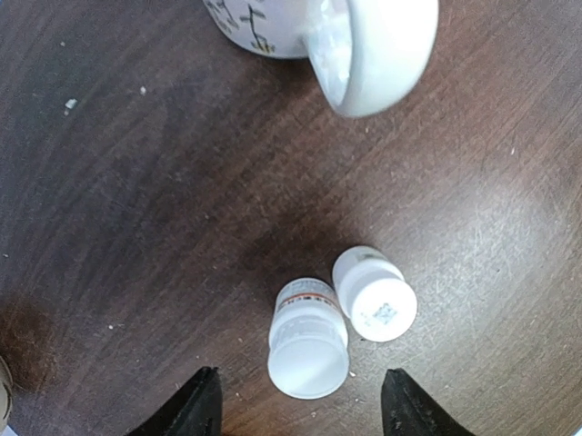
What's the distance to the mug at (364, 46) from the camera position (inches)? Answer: around 2.0 in
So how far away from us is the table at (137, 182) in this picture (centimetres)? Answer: around 15.0 cm
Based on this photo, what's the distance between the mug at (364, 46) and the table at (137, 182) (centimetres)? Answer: around 14.1 cm
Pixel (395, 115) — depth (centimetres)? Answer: around 14.3 cm
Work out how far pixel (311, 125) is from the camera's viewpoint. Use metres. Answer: around 0.145 m
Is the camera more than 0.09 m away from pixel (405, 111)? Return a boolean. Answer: true
